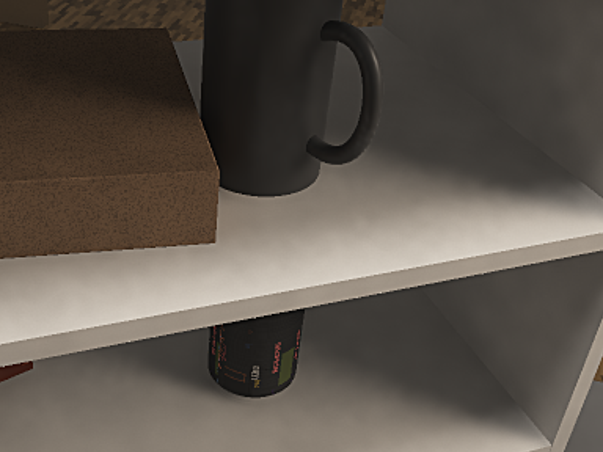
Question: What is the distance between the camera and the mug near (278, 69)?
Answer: 40.5 centimeters

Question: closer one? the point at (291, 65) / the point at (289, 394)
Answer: the point at (291, 65)

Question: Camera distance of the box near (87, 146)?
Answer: 38.9 centimeters

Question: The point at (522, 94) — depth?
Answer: 53.0 centimeters

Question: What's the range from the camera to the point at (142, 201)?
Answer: 38.2 centimeters

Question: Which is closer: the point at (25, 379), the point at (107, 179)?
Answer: the point at (107, 179)

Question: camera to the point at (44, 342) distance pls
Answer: 34.4 centimeters

